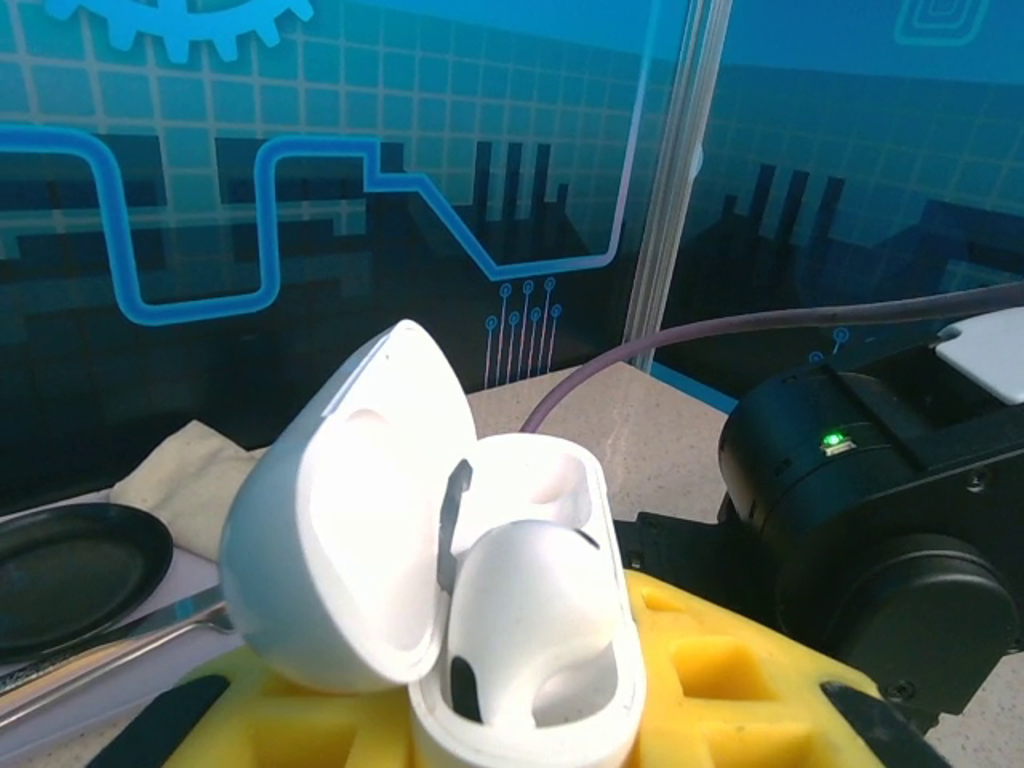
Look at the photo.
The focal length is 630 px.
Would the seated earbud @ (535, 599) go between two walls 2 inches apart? Yep.
